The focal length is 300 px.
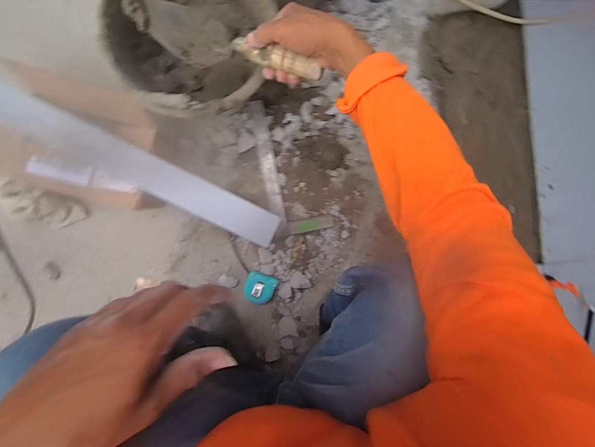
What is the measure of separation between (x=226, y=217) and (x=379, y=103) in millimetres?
363

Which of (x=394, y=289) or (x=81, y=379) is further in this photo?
(x=394, y=289)

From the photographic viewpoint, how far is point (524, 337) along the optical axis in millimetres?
182

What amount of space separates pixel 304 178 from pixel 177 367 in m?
0.503

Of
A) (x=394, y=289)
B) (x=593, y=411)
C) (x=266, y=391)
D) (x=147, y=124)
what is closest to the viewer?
(x=593, y=411)

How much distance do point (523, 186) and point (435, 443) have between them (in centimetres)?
66.3

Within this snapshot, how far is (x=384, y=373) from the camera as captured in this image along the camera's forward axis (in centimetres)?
30.7

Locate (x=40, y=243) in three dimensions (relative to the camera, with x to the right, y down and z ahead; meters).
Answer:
(-0.540, 0.040, 0.658)

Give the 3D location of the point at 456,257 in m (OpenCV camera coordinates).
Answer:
(0.132, 0.028, 0.243)

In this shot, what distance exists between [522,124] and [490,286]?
618 millimetres

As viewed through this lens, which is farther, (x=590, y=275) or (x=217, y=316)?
(x=590, y=275)

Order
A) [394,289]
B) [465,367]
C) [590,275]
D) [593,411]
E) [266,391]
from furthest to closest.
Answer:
1. [590,275]
2. [266,391]
3. [394,289]
4. [465,367]
5. [593,411]

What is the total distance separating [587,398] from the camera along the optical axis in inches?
5.89

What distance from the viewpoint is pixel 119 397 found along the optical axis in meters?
0.197

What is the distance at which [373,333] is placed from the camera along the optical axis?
30.7 centimetres

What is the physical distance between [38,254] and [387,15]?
37.23 inches

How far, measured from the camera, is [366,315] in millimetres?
317

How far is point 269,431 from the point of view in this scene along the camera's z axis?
334 mm

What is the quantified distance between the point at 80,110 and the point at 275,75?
1.188 feet

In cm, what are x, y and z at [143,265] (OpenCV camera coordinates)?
(-34.1, 9.3, 68.7)

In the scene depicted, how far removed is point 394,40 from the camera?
2.254ft

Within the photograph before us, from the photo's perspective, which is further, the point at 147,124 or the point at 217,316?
the point at 217,316

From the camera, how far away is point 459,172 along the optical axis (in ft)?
0.933
